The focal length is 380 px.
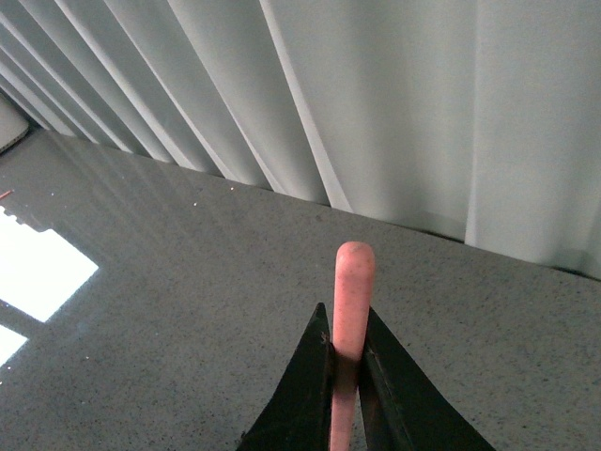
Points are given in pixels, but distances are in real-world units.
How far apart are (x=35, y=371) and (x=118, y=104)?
492 mm

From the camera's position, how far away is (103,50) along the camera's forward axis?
1.907 feet

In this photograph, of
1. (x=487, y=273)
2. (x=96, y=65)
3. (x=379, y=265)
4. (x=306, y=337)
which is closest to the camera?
(x=306, y=337)

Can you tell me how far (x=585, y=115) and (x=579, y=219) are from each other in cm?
13.5

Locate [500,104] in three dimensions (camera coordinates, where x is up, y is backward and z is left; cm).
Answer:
(9.6, -28.5, -15.4)

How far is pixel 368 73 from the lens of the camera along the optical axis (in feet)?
1.202

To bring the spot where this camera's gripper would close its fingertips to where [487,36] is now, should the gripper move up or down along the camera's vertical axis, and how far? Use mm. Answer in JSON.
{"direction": "up", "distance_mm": 152}

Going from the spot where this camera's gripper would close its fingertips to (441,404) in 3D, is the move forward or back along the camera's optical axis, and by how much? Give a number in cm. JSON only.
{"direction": "back", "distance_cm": 3.5}

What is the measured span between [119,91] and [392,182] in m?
0.540

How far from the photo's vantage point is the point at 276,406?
0.064m

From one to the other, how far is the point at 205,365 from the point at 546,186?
423 mm

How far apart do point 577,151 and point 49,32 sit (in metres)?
0.775

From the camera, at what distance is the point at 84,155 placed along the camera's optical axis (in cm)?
108.2

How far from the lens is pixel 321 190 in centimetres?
59.1

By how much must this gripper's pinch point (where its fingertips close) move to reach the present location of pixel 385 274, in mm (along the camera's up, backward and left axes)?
(-33, -367, -98)

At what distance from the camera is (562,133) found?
28.5 cm

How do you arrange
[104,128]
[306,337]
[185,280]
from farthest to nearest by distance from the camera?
[104,128], [185,280], [306,337]

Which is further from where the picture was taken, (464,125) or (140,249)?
(140,249)

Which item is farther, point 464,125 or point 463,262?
point 463,262

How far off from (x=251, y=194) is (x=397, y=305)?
0.347 meters

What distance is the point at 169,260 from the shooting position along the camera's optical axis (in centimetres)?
62.7

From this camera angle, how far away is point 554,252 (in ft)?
1.315

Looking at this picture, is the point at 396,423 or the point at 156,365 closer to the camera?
the point at 396,423

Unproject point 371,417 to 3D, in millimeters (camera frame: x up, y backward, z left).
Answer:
(-37, -73, -14)

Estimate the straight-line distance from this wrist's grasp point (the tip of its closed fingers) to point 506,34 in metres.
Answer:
0.242

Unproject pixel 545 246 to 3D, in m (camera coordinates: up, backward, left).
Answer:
(-0.018, -0.398, -0.262)

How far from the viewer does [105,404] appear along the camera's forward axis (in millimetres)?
480
